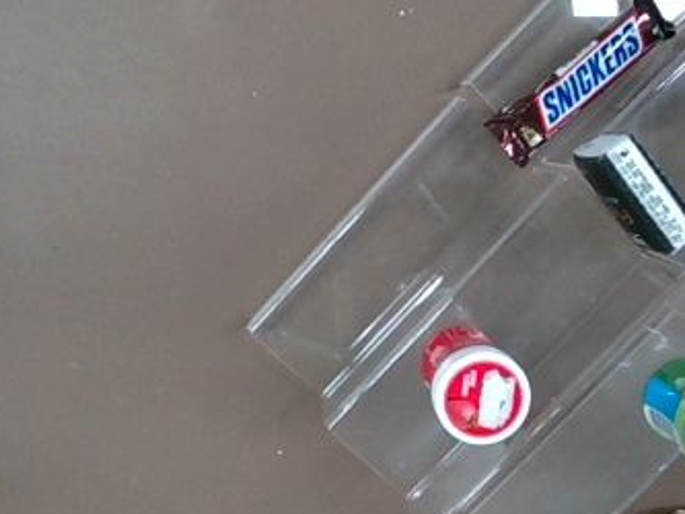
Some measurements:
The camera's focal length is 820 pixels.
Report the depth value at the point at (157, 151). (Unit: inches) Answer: 23.6 in
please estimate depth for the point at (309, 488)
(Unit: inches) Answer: 24.6 in
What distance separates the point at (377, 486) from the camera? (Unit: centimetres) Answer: 62.7 cm
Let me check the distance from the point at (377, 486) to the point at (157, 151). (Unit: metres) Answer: 0.304 m
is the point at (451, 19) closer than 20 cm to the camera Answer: no
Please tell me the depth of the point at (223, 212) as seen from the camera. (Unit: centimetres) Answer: 60.5 cm
